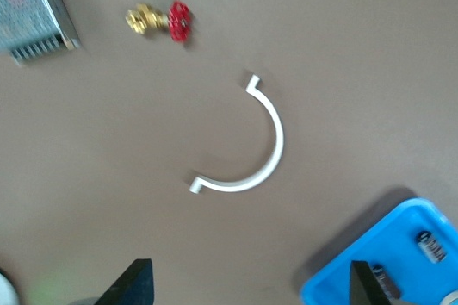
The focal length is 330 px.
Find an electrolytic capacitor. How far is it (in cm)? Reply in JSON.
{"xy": [427, 242], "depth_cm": 53.4}
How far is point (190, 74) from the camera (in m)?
0.485
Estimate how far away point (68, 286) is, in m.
0.566
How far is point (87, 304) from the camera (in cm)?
57.6
